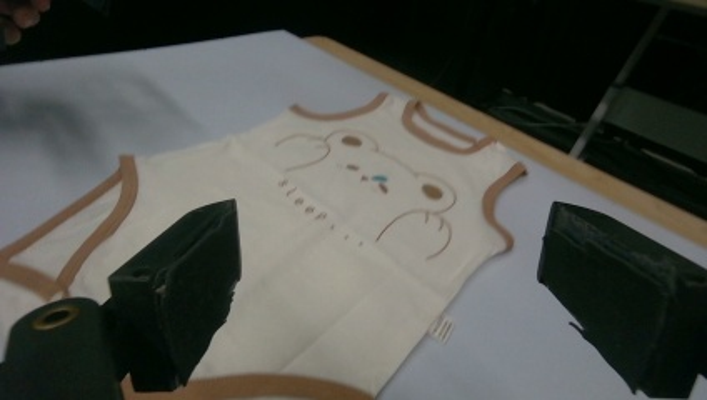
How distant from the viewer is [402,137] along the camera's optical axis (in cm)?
42.9

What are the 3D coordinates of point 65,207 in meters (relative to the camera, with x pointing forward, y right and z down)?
(0.284, -0.227, 0.006)

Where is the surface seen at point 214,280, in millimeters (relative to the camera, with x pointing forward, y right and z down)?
(78, -30, 17)

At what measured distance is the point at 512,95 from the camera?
222.4 centimetres

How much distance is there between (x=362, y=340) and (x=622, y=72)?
1.72 metres

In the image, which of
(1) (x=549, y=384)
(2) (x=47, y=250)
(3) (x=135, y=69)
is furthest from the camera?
(3) (x=135, y=69)

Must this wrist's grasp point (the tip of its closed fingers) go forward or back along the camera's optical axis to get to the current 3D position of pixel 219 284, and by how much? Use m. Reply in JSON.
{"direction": "back", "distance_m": 0.032}

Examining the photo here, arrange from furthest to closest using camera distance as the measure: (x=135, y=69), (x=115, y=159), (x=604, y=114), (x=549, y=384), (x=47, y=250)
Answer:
(x=604, y=114) → (x=135, y=69) → (x=115, y=159) → (x=47, y=250) → (x=549, y=384)

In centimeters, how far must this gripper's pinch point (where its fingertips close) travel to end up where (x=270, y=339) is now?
14.8

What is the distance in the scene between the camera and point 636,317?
0.07m

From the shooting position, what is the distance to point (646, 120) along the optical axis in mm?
1455

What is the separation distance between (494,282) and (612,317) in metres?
0.22

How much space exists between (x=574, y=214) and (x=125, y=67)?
0.57m

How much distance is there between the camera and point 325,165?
0.37 meters

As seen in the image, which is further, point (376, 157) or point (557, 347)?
point (376, 157)

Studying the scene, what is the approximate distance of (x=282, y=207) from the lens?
312 millimetres

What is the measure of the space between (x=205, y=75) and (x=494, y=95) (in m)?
1.96

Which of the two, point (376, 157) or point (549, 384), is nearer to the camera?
point (549, 384)

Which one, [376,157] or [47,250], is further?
[376,157]

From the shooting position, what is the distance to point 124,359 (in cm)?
6.3

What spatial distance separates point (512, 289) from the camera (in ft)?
0.90

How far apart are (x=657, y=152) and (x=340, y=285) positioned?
2185 millimetres

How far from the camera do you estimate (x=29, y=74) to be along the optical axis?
44.0 cm

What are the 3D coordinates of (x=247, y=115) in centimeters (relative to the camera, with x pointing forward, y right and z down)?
(42.7, -12.4, -9.9)

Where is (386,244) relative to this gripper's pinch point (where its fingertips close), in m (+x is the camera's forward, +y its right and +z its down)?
(0.182, 0.018, 0.030)

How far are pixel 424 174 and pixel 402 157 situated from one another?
1.37 inches

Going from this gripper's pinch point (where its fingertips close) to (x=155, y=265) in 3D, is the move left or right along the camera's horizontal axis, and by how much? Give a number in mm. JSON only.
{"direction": "left", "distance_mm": 43}
